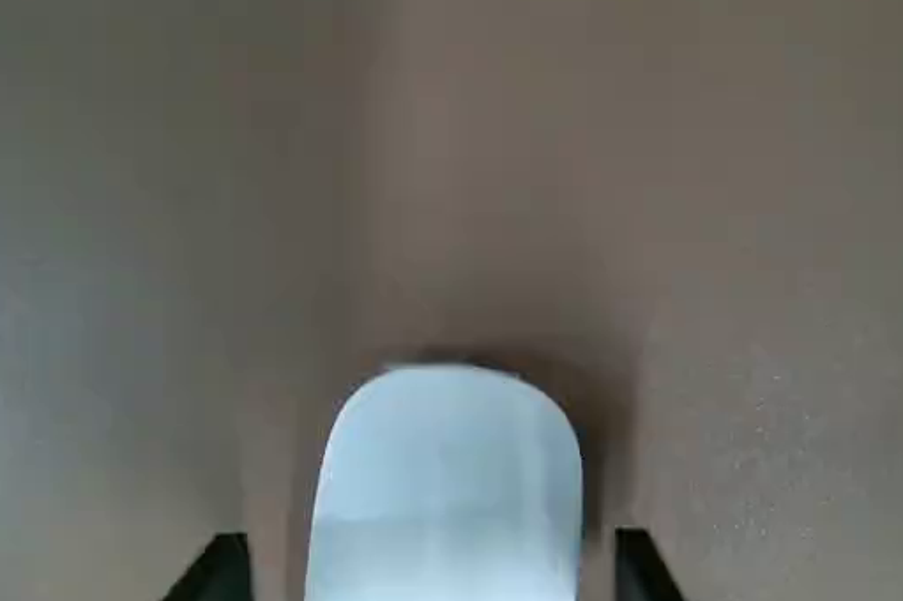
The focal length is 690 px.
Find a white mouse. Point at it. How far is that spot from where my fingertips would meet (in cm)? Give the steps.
Where the fingertips would meet: pixel (438, 541), depth: about 15.6 cm
White mouse: pixel (444, 577), depth: about 14.4 cm
Ahead = object depth - fingertip depth = 14.4 - 15.6 = -1.2 cm
Right of the fingertips: about 0.2 cm
Down from the fingertips: about 0.4 cm
Total distance = sqrt(ahead^2 + right^2 + down^2) = sqrt((-1.2)^2 + 0.2^2 + 0.4^2) = 1.3 cm
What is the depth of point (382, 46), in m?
0.154
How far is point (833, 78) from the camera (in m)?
0.152
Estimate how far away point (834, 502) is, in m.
0.161
